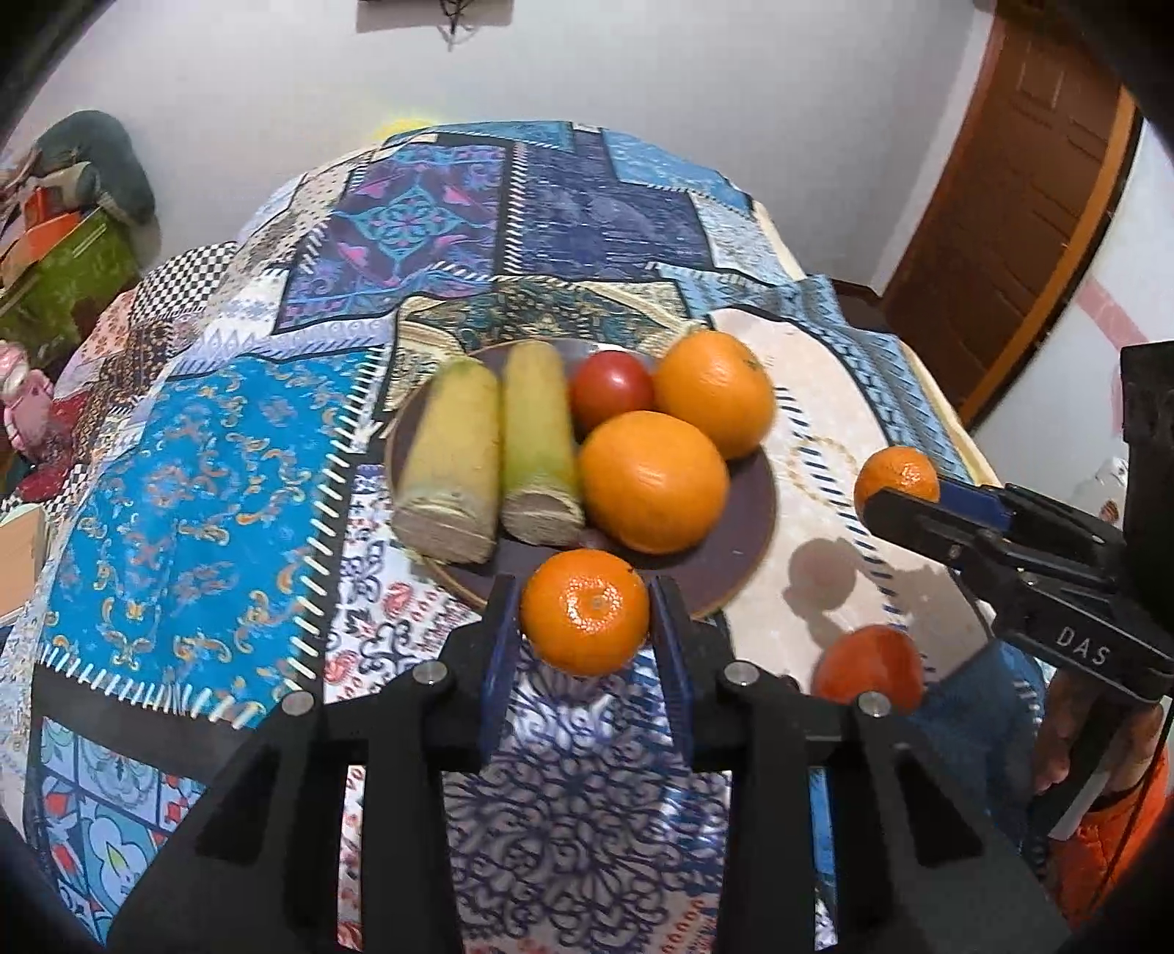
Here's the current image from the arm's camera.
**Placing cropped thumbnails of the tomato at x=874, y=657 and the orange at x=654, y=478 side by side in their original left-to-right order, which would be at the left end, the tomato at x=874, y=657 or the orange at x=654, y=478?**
the orange

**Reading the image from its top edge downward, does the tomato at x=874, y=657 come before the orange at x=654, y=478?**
no

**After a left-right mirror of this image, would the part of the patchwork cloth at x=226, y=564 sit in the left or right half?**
right

